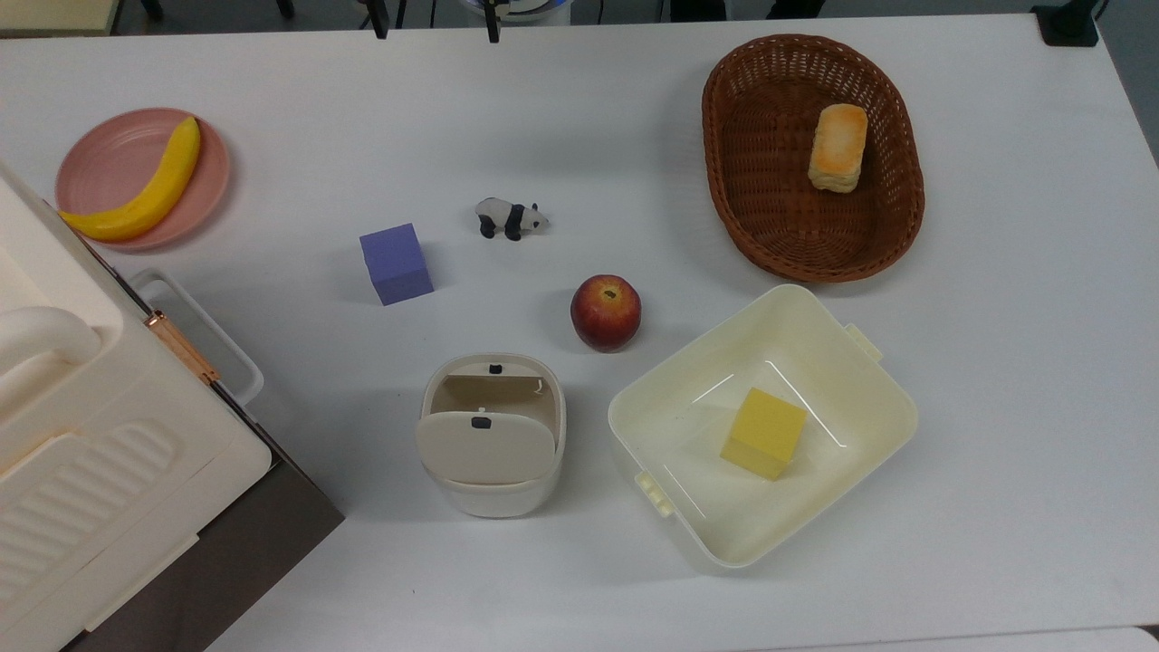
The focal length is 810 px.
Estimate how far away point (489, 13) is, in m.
0.628
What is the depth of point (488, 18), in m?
0.633
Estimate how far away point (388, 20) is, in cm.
66.5
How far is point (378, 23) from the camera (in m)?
0.646
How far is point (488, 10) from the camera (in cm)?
62.6
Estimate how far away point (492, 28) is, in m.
0.642
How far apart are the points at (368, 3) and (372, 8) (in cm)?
0.6
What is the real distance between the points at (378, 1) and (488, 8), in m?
0.089
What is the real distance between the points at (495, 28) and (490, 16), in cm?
1.6
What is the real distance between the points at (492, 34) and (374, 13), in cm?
9.3
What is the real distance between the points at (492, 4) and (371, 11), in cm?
9.8
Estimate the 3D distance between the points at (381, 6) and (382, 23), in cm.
1.3
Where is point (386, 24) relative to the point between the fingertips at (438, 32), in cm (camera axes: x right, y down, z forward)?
-4.2, -0.4, -0.6
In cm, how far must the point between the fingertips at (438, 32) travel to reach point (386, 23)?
4.2
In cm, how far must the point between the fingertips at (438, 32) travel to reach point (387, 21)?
4.3
